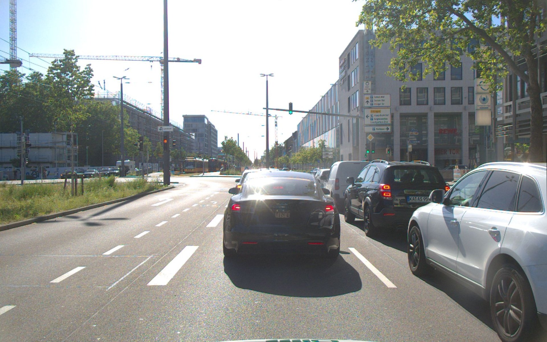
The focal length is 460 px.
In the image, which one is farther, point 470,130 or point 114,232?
point 470,130

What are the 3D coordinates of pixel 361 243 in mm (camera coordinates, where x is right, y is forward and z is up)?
(1716, 9427, -1477)

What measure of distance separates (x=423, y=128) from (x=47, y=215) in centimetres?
6704

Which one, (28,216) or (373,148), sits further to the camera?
(373,148)

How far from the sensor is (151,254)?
8077mm

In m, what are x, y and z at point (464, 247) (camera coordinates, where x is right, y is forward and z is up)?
(2.15, 5.30, -0.87)

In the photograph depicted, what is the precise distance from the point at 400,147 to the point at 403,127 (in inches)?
149

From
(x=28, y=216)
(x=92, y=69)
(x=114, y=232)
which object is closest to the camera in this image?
(x=114, y=232)

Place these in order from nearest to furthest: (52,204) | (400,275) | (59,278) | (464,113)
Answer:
(59,278) < (400,275) < (52,204) < (464,113)

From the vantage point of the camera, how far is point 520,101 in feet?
92.7

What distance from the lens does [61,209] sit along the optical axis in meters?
14.5

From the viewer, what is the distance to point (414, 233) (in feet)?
23.4

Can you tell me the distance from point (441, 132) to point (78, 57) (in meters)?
59.8

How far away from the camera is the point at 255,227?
7041mm

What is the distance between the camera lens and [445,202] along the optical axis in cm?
594

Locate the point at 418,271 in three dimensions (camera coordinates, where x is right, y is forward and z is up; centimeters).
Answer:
(209, 682, -146)

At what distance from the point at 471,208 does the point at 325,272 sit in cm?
239

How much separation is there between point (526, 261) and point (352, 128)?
72462mm

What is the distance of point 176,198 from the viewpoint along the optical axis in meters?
21.9

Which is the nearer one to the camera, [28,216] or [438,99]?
[28,216]

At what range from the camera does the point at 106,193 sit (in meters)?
20.0

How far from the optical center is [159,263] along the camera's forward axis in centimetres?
733

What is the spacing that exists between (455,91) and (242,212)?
68.7 m
